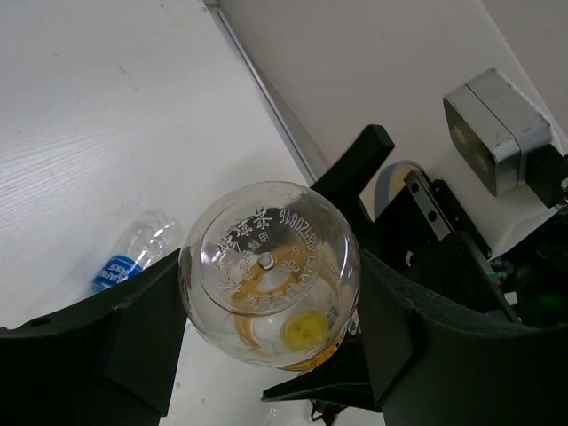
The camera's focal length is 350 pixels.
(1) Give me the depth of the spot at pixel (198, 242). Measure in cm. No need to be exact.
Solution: 14 centimeters.
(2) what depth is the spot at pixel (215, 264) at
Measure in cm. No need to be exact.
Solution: 13 centimeters.
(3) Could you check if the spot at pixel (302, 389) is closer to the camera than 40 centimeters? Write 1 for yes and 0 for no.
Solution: 1
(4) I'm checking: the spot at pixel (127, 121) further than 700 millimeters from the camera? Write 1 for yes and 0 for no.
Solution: 0
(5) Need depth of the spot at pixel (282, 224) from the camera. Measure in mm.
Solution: 138 millimeters.
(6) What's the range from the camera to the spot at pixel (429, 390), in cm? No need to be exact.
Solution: 7 centimeters.
